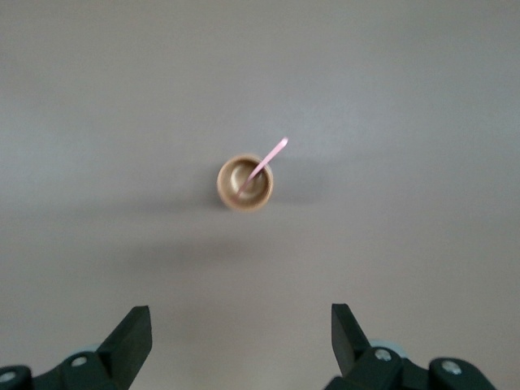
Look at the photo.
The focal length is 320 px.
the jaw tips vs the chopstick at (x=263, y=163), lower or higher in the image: lower
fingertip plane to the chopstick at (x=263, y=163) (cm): 30
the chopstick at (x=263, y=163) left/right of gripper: right
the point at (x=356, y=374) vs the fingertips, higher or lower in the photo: lower
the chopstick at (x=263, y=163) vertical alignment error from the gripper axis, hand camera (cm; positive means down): -7
